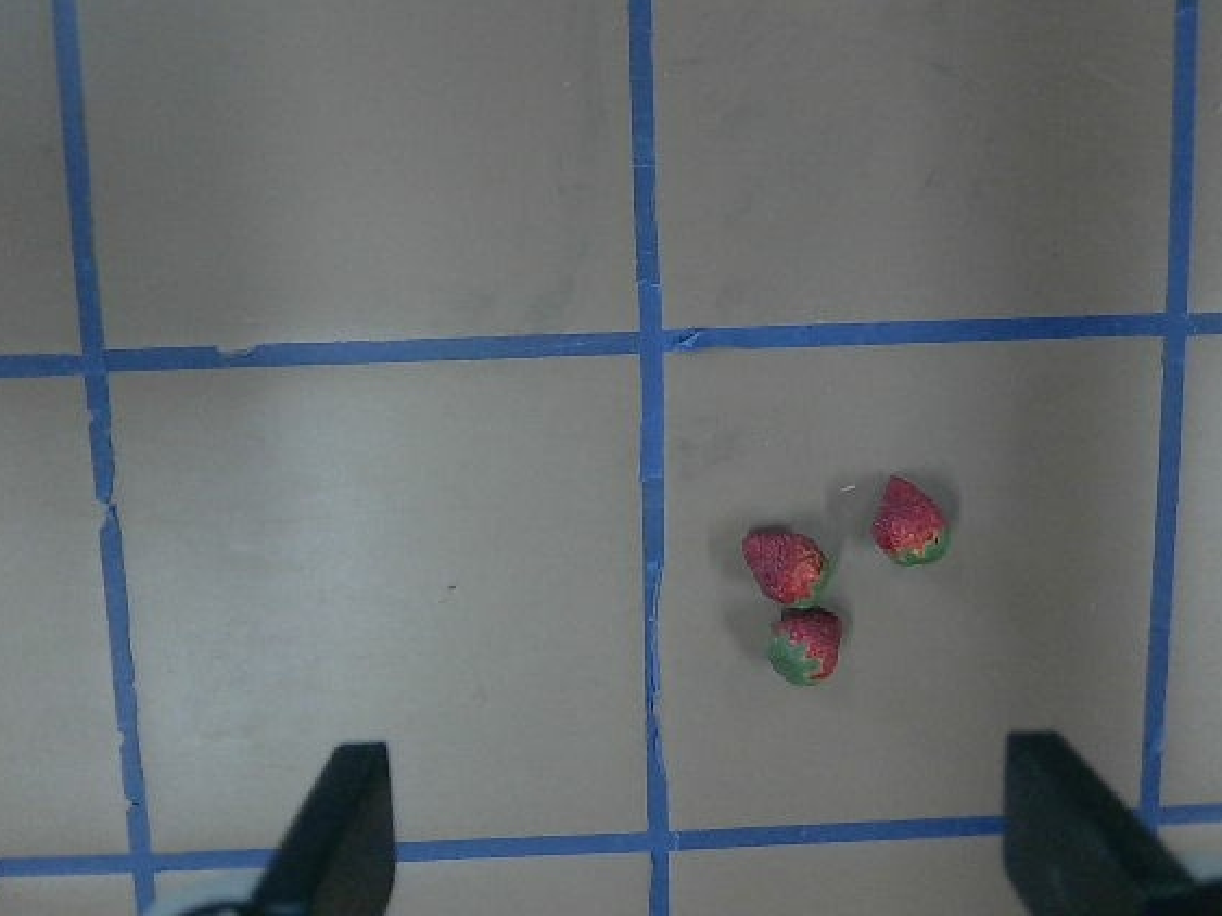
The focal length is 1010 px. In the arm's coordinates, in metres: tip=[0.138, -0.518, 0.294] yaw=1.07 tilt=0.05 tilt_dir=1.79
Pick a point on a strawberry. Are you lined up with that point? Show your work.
Strawberry: at (908, 526)
Where the gripper would land: (626, 478)
Error right in the image ≈ 0.119 m
Error up in the image ≈ -0.020 m
Image right, in the arm's axes = (cos(yaw), sin(yaw)) = (cos(1.07), sin(1.07)) = (0.480, 0.877)
Image up, in the arm's axes = (-sin(yaw), cos(yaw)) = (-0.877, 0.480)
Move = error right * image right + error up * image up = 0.119 * (0.480, 0.877) + (-0.020) * (-0.877, 0.480) = (0.075, 0.095) m
Goal = tip + move = (0.138, -0.518) + (0.075, 0.095) = (0.213, -0.423) m
Length of the move = sqrt(0.075^2 + 0.095^2) = 0.121 m
Lined up (within 0.02 m)? 0.121 >= 0.02, so no
